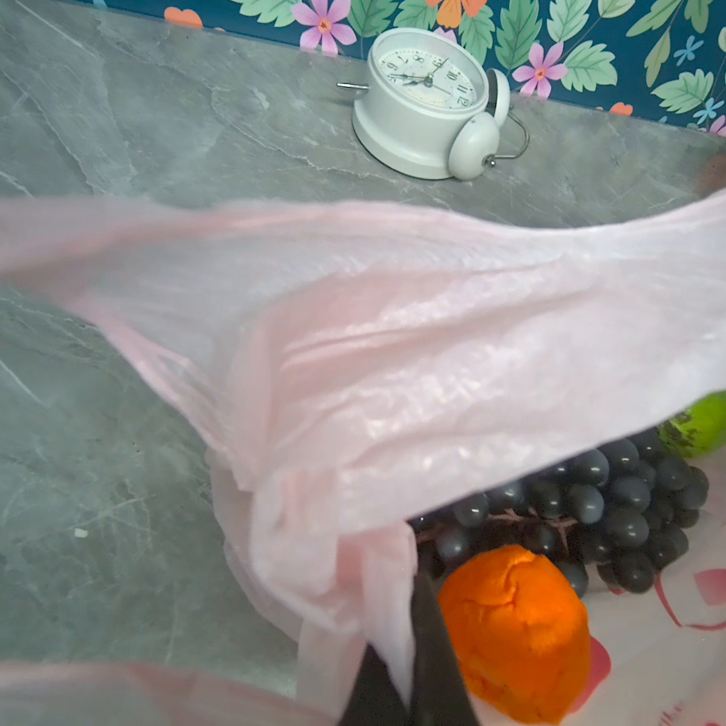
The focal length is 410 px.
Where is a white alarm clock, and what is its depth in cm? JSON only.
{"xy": [432, 107], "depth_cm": 30.8}
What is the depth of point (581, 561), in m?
0.197
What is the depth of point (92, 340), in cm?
22.9
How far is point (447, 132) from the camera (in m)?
0.321
